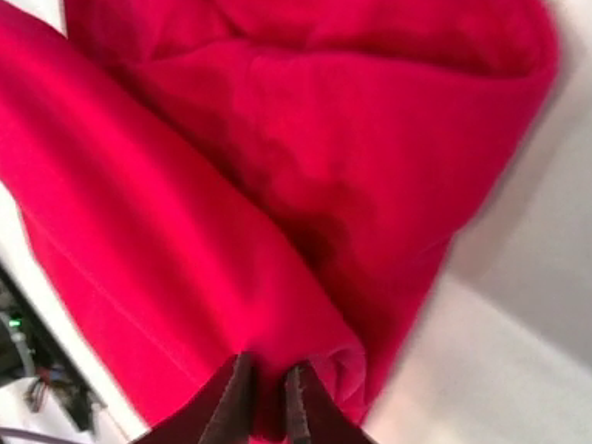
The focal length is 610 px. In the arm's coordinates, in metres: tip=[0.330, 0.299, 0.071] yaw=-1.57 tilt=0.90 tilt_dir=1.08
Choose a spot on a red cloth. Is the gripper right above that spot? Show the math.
Red cloth: pixel (278, 107)
Where the gripper would land: (316, 345)
Offset right in the image ≈ -0.038 m
Offset up in the image ≈ 0.052 m
Image right, in the arm's axes = (cos(yaw), sin(yaw)) = (cos(-1.57), sin(-1.57)) = (0.001, -1.000)
Image up, in the arm's axes = (-sin(yaw), cos(yaw)) = (1.000, 0.001)
Move = offset right × image right + offset up × image up = -0.038 × (0.001, -1.000) + 0.052 × (1.000, 0.001) = (0.052, 0.038) m
Target = tip + move = (0.330, 0.299) + (0.052, 0.038) = (0.382, 0.337) m
Distance to move = √(0.052² + 0.038²) = 0.064 m
Lined up (within 0.02 m)? 0.064 ≥ 0.02, so no
